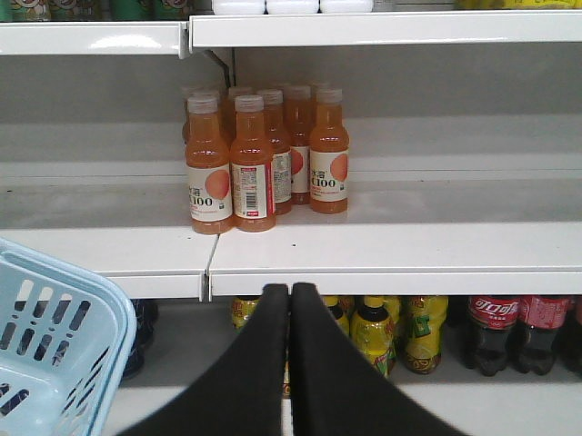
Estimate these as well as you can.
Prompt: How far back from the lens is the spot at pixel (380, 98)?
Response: 0.837 meters

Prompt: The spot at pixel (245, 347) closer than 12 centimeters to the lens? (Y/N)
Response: Y

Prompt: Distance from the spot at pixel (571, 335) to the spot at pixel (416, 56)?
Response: 0.560 meters

